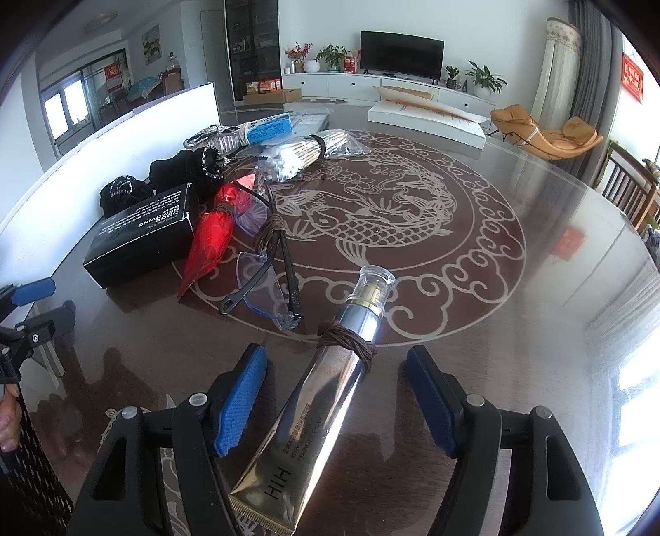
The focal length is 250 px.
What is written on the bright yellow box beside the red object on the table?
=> The box beside the red object is black rather than yellow, and it bears small white printed text.
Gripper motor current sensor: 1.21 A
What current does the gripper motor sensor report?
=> 1.21 A
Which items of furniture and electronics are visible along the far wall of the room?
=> A television and a white cabinet
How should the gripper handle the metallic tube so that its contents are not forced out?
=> Grip it gently, without squeezing hard
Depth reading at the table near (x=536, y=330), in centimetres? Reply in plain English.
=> Looking through the camera, the table near (x=536, y=330) is about 13.0 cm away.
